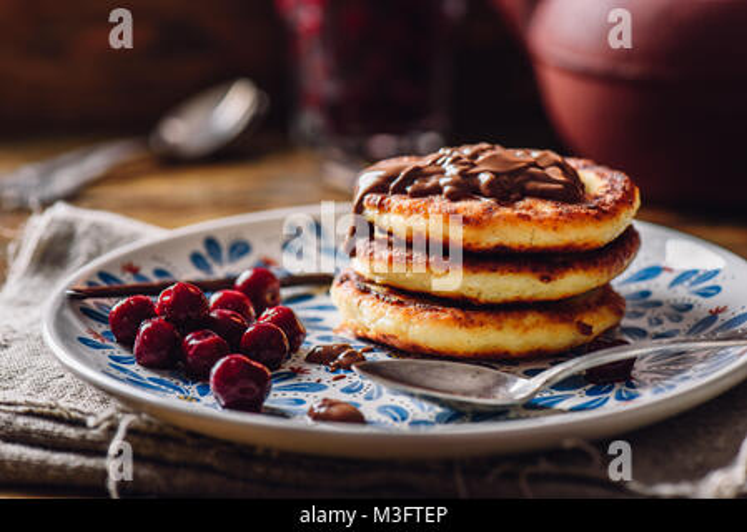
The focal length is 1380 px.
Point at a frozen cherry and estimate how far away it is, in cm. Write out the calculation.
Location: (240, 383)
Edge pixels: (213, 368), (265, 398)
Size in pixels = sqrt((265 - 213)^2 + (398 - 368)^2) = 60 px
Actual size: about 1.6 cm
Depth = focal length * actual size / size in pixels = 1380 * 1.6 / 60 = 36.8 cm
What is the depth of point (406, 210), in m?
0.41
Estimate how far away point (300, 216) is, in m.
0.52
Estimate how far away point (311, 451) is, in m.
0.35
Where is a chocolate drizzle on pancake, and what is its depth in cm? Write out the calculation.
Location: (474, 175)
Edge pixels: (360, 177), (578, 175)
Size in pixels = sqrt((578 - 360)^2 + (177 - 175)^2) = 218 px
Actual size: about 6.6 cm
Depth = focal length * actual size / size in pixels = 1380 * 6.6 / 218 = 41.8 cm
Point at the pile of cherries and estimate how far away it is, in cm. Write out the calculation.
Location: (215, 334)
Edge pixels: (110, 323), (300, 344)
Size in pixels = sqrt((300 - 110)^2 + (344 - 323)^2) = 191 px
Actual size: about 5.7 cm
Depth = focal length * actual size / size in pixels = 1380 * 5.7 / 191 = 41.2 cm
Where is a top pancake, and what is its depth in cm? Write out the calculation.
Location: (514, 218)
Edge pixels: (365, 218), (638, 208)
Size in pixels = sqrt((638 - 365)^2 + (218 - 208)^2) = 273 px
Actual size: about 8.0 cm
Depth = focal length * actual size / size in pixels = 1380 * 8.0 / 273 = 40.4 cm
